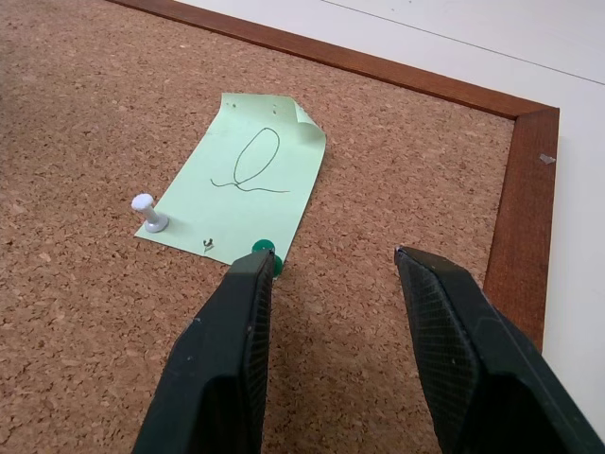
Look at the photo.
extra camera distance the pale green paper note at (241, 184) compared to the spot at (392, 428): 5 centimeters
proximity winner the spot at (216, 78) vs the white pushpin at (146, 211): the white pushpin at (146, 211)
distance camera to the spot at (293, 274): 12 centimeters
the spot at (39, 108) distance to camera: 16 centimeters
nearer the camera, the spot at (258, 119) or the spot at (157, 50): the spot at (258, 119)
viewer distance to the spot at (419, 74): 19 centimeters
